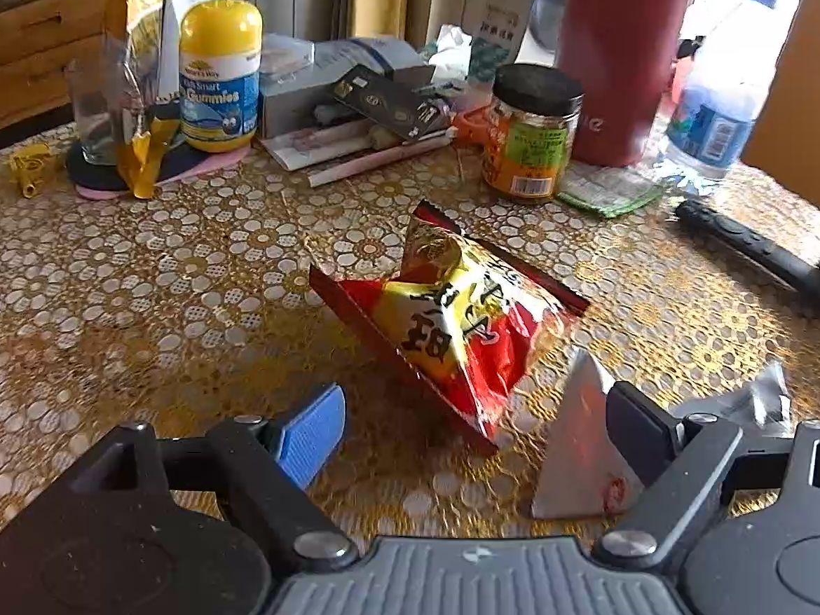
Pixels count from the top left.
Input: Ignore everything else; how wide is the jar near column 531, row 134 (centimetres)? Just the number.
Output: 5.4
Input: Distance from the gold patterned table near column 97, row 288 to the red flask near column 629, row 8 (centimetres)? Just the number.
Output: 39.2
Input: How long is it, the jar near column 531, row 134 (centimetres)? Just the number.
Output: 9.1
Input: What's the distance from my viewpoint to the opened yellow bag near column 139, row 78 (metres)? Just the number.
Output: 0.267
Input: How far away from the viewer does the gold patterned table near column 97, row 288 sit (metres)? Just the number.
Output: 0.232
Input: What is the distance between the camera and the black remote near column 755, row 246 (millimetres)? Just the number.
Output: 343
